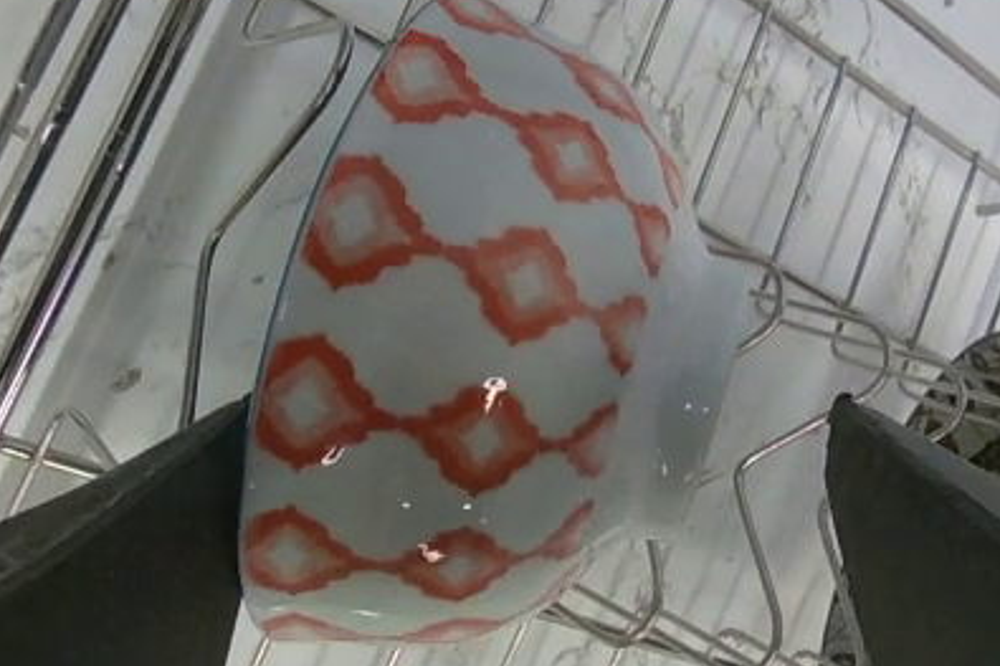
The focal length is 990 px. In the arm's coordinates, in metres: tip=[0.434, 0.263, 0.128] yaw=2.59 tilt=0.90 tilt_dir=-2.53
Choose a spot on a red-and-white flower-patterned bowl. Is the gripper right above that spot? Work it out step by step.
Red-and-white flower-patterned bowl: pixel (512, 322)
Spot straight below the gripper: (542, 426)
Gap right in the picture ≈ -0.011 m
Gap up in the picture ≈ 0.018 m
Picture right, in the arm's axes = (cos(yaw), sin(yaw)) = (cos(2.59), sin(2.59)) = (-0.852, 0.524)
Picture up, in the arm's axes = (-sin(yaw), cos(yaw)) = (-0.524, -0.852)
Move = gap right × picture right + gap up × picture up = -0.011 × (-0.852, 0.524) + 0.018 × (-0.524, -0.852) = (0.000, -0.021) m
Target = tip + move = (0.434, 0.263) + (0.000, -0.021) = (0.434, 0.242) m
Length of the move = √(0.000² + (-0.021)²) = 0.021 m
Lined up (within 0.02 m)? 0.021 ≥ 0.02, so no
